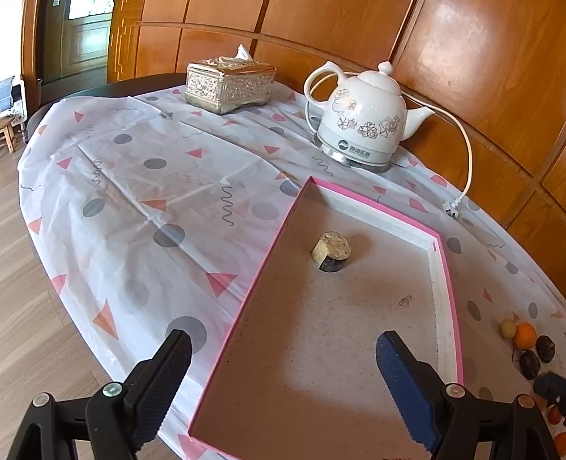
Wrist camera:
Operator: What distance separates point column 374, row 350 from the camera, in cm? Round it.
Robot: 20 cm.
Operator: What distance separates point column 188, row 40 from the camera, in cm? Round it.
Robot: 76 cm.
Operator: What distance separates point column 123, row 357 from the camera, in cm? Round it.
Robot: 17 cm.
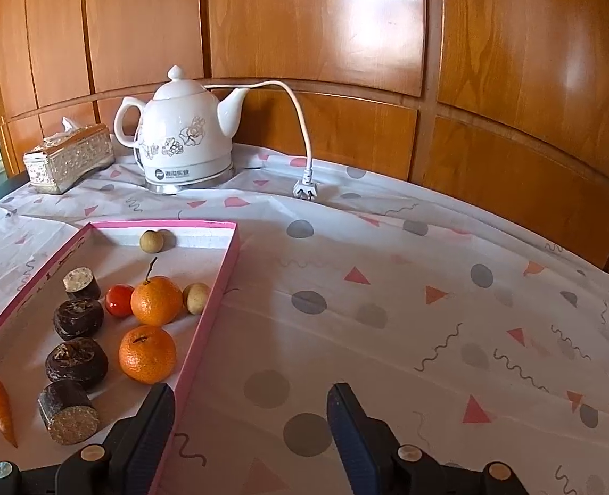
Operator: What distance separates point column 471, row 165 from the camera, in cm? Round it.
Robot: 43 cm.
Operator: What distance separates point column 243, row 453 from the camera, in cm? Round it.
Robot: 16 cm.
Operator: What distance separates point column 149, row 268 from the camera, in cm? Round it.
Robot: 29 cm.
